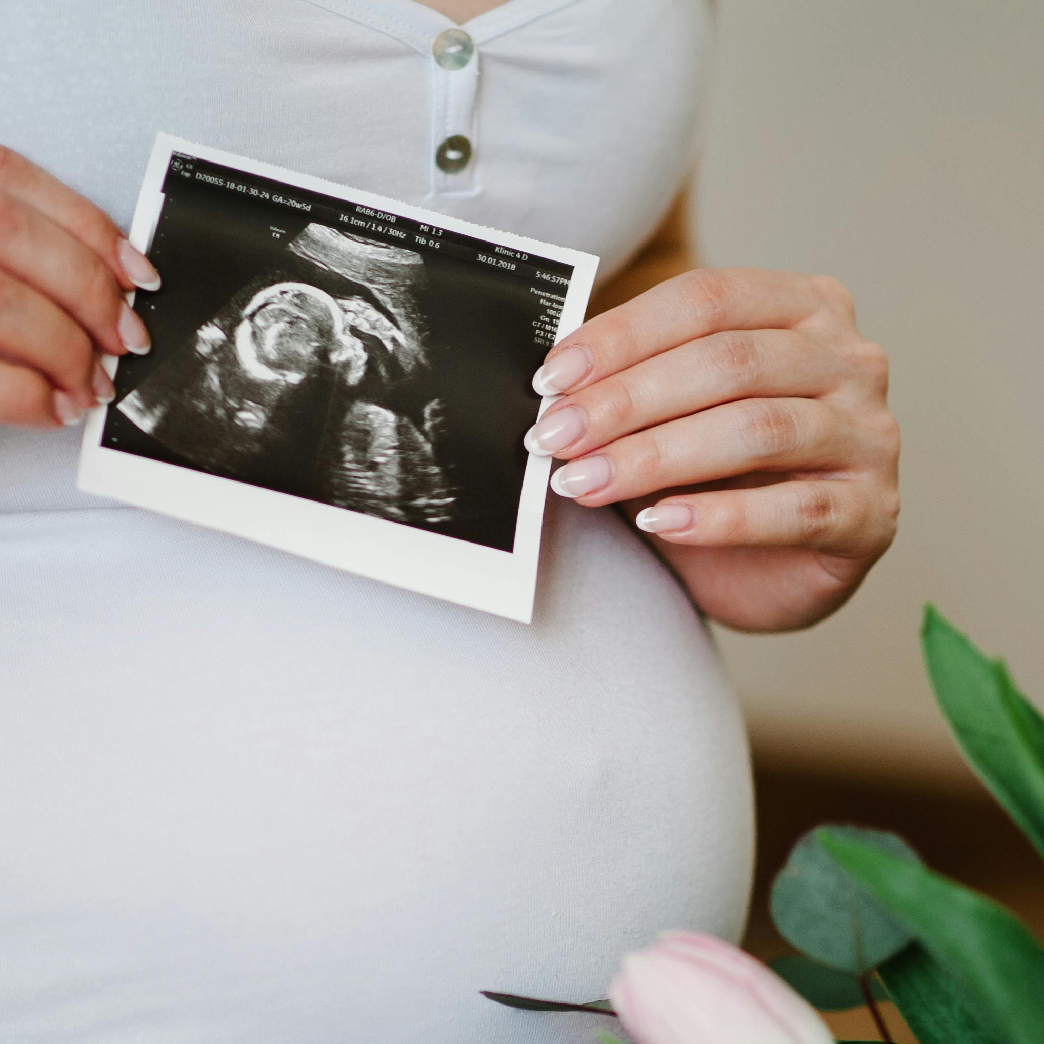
1. What distance is the ultrasound photo at <337, 369> from the camera at?
A) 16.5 centimetres
B) 23.7 centimetres
C) 34.2 centimetres
D) 49.4 centimetres
C) 34.2 centimetres
2. What distance is the tulip bud at <725, 1025> from the camera at?
A) 41.8 centimetres
B) 20.8 centimetres
C) 168.8 centimetres
D) 84.0 centimetres
B) 20.8 centimetres
3. What distance is point <725, 288> from the camera at?
A) 35.6 centimetres
B) 70.1 centimetres
A) 35.6 centimetres
4. What distance is point <579, 562> from the camera at?
A) 148.9 centimetres
B) 77.8 centimetres
C) 21.2 centimetres
D) 40.7 centimetres
D) 40.7 centimetres
5. What distance is point <339, 697> from the camera at?
A) 35.4 centimetres
B) 23.2 centimetres
C) 15.2 centimetres
A) 35.4 centimetres
6. What distance is point <6, 753> from the camera at?
A) 34.0 centimetres
B) 47.6 centimetres
A) 34.0 centimetres
7. Measure how far the ultrasound photo at <337, 369> and the tulip bud at <725, 1025> are from each other.
A) 19.7 centimetres
B) 35.2 centimetres
C) 11.0 centimetres
D) 63.0 centimetres
A) 19.7 centimetres
8. Compute the norm of the vector from point <339, 697> to point <6, 753>.
A) 4.5 centimetres
B) 9.2 centimetres
C) 18.5 centimetres
B) 9.2 centimetres
